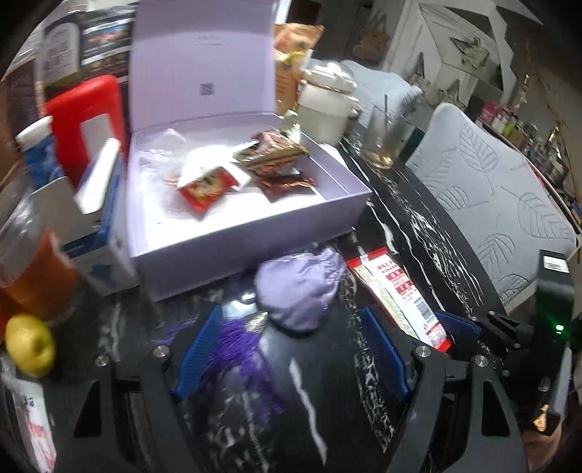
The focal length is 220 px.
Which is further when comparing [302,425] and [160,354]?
[302,425]

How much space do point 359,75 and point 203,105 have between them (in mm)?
696

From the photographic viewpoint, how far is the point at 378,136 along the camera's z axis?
34.9 cm

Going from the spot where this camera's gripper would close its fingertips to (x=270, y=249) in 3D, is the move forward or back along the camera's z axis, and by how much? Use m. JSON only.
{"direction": "forward", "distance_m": 0.060}

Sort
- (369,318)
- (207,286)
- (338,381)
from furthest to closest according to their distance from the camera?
(207,286)
(338,381)
(369,318)

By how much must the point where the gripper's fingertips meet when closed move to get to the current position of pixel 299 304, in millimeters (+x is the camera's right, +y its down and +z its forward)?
(7, 7, 25)

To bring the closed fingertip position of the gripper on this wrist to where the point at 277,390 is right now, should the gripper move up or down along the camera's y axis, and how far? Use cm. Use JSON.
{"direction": "down", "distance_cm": 6.9}

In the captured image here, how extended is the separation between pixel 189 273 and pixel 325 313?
116mm

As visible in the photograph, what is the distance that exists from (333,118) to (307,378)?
0.362 metres

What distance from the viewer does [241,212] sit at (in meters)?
0.234

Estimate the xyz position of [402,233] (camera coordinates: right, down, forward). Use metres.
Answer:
(0.154, -0.018, 0.278)

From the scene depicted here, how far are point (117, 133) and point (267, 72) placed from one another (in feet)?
0.789

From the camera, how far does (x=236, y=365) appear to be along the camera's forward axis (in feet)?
0.460

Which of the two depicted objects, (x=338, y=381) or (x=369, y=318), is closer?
(x=369, y=318)

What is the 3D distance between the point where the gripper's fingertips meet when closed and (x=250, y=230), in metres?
0.061

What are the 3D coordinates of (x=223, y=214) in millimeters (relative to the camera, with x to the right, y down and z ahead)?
(-69, -33, 227)

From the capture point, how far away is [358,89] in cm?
63.4

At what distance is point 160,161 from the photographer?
0.228 m

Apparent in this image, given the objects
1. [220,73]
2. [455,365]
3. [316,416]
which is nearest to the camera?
[455,365]

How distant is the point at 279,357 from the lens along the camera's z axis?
0.153 meters

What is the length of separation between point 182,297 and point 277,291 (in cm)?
8.1

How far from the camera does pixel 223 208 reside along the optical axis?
232mm

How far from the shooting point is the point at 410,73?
4.315 feet

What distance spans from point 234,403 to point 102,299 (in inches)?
5.62

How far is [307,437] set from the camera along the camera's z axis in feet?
0.378

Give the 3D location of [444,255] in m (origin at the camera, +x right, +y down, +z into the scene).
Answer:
(0.228, 0.014, 0.272)

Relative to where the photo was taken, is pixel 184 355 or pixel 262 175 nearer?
pixel 184 355
